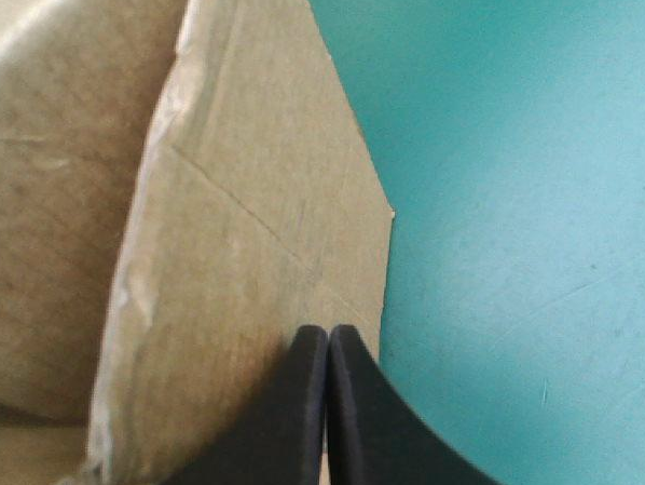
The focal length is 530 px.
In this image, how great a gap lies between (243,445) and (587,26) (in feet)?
0.805

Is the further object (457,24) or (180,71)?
(457,24)

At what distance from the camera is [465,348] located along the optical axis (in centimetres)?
23.0

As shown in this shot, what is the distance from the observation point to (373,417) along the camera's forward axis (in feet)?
0.271

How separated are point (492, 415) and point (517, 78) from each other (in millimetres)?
149

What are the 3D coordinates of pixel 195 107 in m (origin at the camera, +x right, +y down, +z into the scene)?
(-0.020, -0.022, 0.085)

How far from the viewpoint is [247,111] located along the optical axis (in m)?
0.101

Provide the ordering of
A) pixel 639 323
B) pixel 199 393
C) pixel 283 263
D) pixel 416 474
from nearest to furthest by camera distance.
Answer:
pixel 416 474
pixel 199 393
pixel 283 263
pixel 639 323

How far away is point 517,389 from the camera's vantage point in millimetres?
222

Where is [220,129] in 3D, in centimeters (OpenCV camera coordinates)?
(-1.8, -2.0, 9.3)

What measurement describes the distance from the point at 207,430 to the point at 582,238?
0.613 feet

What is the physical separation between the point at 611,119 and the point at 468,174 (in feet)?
0.206

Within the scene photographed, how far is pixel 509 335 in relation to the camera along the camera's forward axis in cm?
22.6

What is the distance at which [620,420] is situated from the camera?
20.9 cm

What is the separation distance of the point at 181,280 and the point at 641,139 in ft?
0.707

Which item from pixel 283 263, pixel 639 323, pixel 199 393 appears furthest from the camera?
pixel 639 323

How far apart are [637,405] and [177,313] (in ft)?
0.644

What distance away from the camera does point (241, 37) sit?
9.6cm

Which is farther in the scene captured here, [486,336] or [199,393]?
[486,336]

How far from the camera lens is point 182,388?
0.285ft

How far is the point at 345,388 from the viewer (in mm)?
92

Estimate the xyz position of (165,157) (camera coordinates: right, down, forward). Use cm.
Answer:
(-2.3, -1.3, 7.9)
